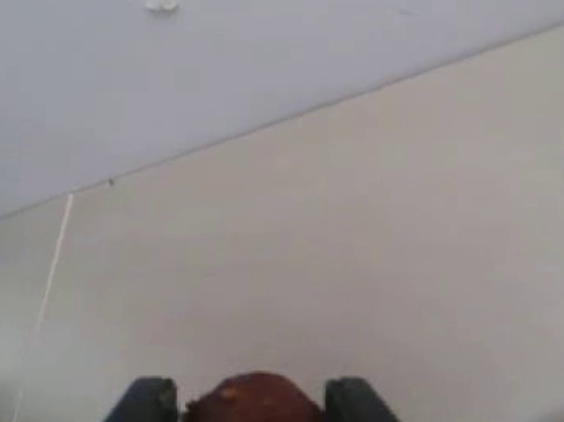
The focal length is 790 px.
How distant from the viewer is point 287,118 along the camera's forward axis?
20.01 inches

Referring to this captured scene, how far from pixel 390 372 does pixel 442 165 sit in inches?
3.90

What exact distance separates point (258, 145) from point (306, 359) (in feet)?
0.560

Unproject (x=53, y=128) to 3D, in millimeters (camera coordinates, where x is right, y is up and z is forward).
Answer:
(-185, 67, 640)

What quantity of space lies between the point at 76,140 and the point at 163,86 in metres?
0.199

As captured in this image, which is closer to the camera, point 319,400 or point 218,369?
point 319,400

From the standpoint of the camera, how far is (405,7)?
346 millimetres

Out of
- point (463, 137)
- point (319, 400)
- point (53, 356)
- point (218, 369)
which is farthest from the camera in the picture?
point (53, 356)

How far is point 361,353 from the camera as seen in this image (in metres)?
0.385

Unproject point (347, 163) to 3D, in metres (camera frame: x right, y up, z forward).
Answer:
(0.036, 0.026, 0.443)

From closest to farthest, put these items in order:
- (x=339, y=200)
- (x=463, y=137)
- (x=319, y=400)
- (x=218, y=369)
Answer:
(x=463, y=137), (x=319, y=400), (x=339, y=200), (x=218, y=369)

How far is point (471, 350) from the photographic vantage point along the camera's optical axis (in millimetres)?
326

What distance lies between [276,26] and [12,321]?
69.0 cm

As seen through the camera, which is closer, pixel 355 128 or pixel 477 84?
pixel 477 84

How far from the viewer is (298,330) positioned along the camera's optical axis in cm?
43.5

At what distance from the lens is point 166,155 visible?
2.149 ft

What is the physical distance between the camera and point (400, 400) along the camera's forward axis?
35.3 cm

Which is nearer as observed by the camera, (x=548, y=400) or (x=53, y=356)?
(x=548, y=400)

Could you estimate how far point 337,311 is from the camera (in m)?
0.411

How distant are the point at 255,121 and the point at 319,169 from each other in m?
0.082

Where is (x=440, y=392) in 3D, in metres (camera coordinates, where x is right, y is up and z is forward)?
(0.066, -0.075, 0.334)

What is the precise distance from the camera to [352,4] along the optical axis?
351 mm

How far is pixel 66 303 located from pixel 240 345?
0.360 meters
